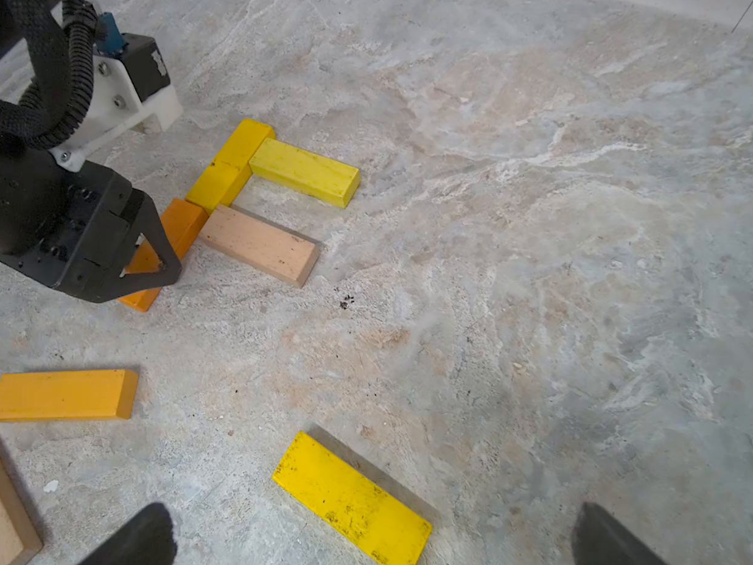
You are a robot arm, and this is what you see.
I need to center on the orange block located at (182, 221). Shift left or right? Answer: For the orange block located at (182, 221), it's left.
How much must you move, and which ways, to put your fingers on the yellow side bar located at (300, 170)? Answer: About 57 mm left, 17 mm up and 278 mm forward.
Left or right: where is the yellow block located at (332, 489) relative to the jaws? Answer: It's left for the yellow block located at (332, 489).
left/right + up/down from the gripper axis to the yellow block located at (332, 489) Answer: Aligning the claw with the yellow block located at (332, 489) in the tool frame takes 20 mm left and 114 mm down.
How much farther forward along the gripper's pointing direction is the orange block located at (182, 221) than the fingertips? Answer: It's 251 mm.
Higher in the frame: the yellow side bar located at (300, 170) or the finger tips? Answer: In the frame, the yellow side bar located at (300, 170) appears higher than the finger tips.
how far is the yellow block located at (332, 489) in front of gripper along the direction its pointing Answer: 99 mm or so.
